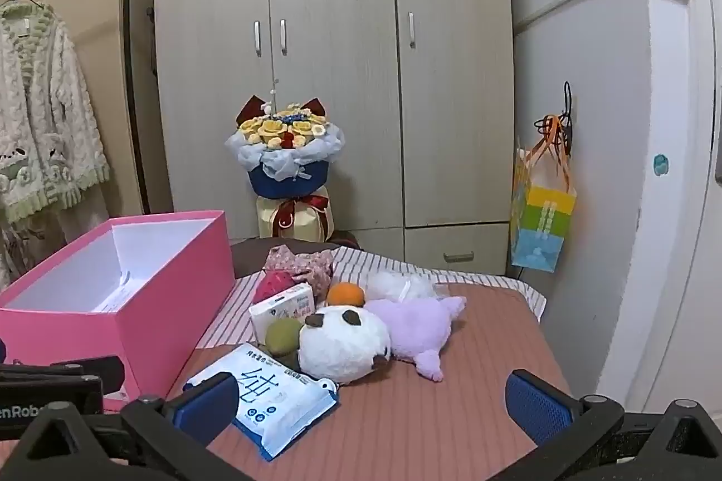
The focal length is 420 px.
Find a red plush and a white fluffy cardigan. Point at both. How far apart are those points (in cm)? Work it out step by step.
Red plush: at (277, 281), depth ≈ 47.7 cm
White fluffy cardigan: at (26, 145), depth ≈ 80.2 cm
Difference in the image plane ≈ 91.4 cm
Depth difference = 80.2 - 47.7 = 32.5 cm
Distance = sqrt(difference in the image plane^2 + depth difference^2) = sqrt(91.4^2 + 32.5^2) = 97.0 cm
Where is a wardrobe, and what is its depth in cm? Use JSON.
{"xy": [370, 2], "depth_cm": 96.2}
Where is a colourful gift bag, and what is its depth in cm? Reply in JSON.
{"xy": [543, 203], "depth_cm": 79.4}
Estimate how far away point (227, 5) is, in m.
0.93
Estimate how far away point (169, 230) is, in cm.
54.5
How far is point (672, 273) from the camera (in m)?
0.62
